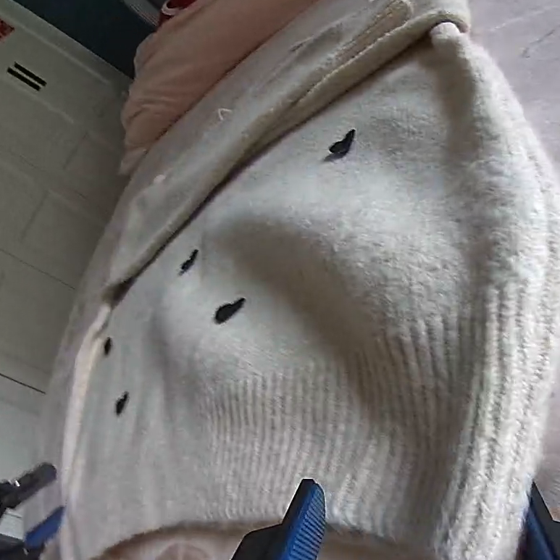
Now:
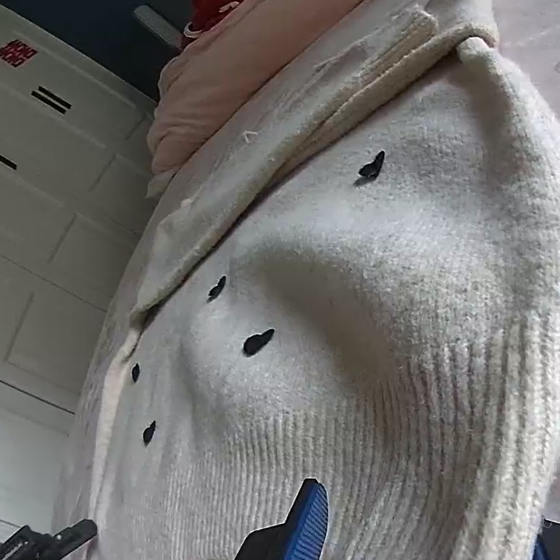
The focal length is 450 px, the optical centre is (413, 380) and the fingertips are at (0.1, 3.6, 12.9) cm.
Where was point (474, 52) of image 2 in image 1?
[445, 37]
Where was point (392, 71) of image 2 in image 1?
[365, 53]
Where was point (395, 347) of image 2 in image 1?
[370, 319]
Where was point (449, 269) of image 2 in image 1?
[418, 247]
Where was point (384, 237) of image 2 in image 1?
[352, 211]
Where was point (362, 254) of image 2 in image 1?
[332, 228]
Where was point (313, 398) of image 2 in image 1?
[281, 360]
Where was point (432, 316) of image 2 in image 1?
[406, 293]
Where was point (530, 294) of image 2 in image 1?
[489, 269]
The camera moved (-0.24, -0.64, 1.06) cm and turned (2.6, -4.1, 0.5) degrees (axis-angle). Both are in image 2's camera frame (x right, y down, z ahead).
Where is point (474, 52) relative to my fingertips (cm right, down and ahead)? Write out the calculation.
In image 1: (445, 37)
Lens distortion: too large to triangulate
Estimated depth ≈ 20.1 cm
Right of the camera ≈ 3.4 cm
Down from the camera ≈ -18.4 cm
From the fingertips = (right, down, depth) - fingertips = (3.4, -18.4, 20.1) - (0.1, 3.6, 12.9) = (3.3, -22.0, 7.2) cm
Between the fingers? no
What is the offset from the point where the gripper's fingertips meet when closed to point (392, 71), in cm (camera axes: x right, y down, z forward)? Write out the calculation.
In image 1: (365, 53)
Lens distortion: too large to triangulate
Estimated depth ≈ 24.5 cm
Right of the camera ≈ -1.4 cm
Down from the camera ≈ -20.3 cm
From the fingertips = (right, down, depth) - fingertips = (-1.4, -20.3, 24.5) - (0.1, 3.6, 12.9) = (-1.5, -23.9, 11.6) cm
Between the fingers? no
